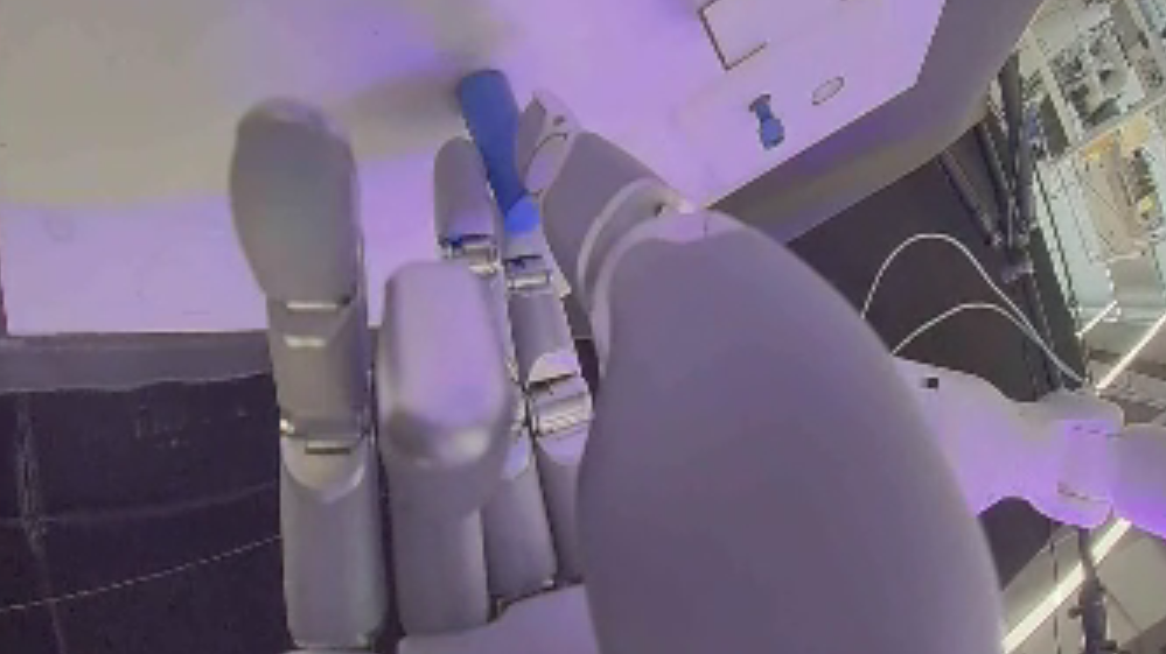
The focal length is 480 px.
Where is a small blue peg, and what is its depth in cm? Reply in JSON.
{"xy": [491, 131], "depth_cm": 12.8}
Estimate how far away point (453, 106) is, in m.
0.154
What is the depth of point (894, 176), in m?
0.640
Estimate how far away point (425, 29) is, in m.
0.120
